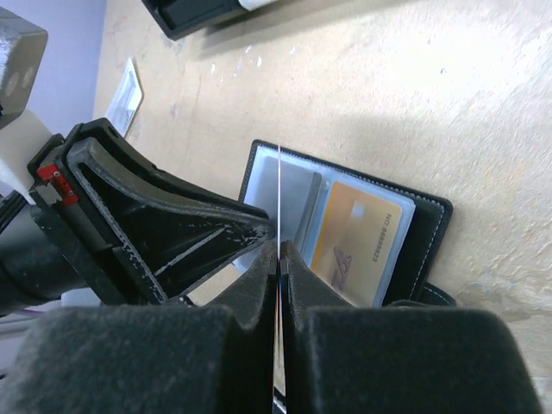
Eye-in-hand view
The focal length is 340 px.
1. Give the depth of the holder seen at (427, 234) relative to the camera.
16.3 cm
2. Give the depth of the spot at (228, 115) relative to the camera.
30.0 cm
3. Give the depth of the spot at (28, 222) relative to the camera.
16.7 cm
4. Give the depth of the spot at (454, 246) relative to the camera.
16.0 cm
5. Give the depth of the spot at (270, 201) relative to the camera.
24.0 cm
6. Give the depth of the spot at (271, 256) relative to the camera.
12.1 cm
